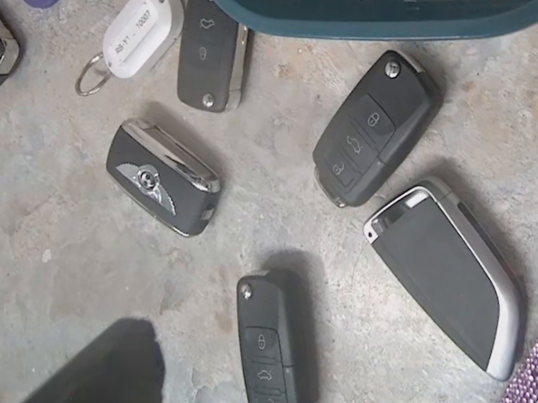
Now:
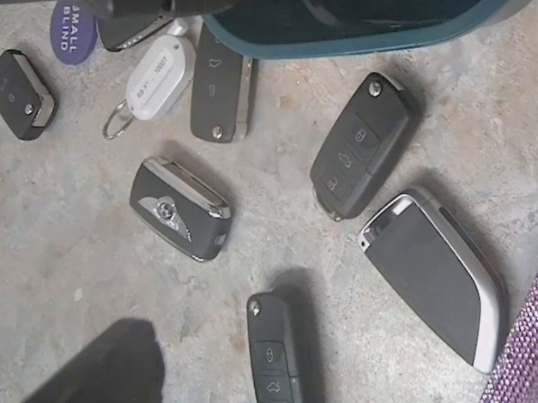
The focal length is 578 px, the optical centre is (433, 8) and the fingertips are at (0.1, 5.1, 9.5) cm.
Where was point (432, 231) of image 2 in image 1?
[448, 228]
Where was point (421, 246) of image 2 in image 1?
[436, 242]
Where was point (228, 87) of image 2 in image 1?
[221, 50]
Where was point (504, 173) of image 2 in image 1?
[530, 171]
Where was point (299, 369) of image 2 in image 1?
[293, 359]
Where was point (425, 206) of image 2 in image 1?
[441, 200]
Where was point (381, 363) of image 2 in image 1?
[382, 355]
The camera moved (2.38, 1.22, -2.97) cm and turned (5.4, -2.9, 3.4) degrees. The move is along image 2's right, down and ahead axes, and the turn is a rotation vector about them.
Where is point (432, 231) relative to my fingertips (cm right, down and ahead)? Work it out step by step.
Same point in image 1: (448, 228)
Lens distortion: small
With the camera's turn undone = (448, 228) rotated by (-5.4, 2.9, -3.4) degrees = (494, 291)
Shift in x = 494 - 432 = 62 px
Pixels from centre = 494 - 433 = 61 px
Depth = (focal length · move right - pixels from centre · move ahead) / shift = (578 · 2.38 - 61 · (-2.97)) / 62 = (1375.64 - (-181.17)) / 62 = 1556.81 / 62 = 25.1 cm
Right of the camera ≈ 0.0 cm
Down from the camera ≈ 9.1 cm
Offset = (right, down, depth) - fingertips = (0.0, 9.1, 25.1) - (0.1, 5.1, 9.5) = (-0.1, 4.0, 15.6) cm
Between the fingers? no
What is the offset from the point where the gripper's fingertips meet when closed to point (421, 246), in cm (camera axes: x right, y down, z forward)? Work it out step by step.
Same point in image 1: (436, 242)
Lens distortion: small
With the camera's turn undone = (436, 242) rotated by (-5.4, 2.9, -3.4) degrees = (482, 307)
Shift in x = 482 - 421 = 61 px
Pixels from centre = 482 - 433 = 49 px
Depth = (focal length · move right - pixels from centre · move ahead) / shift = (578 · 2.38 - 49 · (-2.97)) / 61 = (1375.64 - (-145.53)) / 61 = 1521.17 / 61 = 24.9 cm
Right of the camera ≈ -0.5 cm
Down from the camera ≈ 9.5 cm
Offset = (right, down, depth) - fingertips = (-0.5, 9.5, 24.9) - (0.1, 5.1, 9.5) = (-0.6, 4.4, 15.4) cm
Between the fingers? no
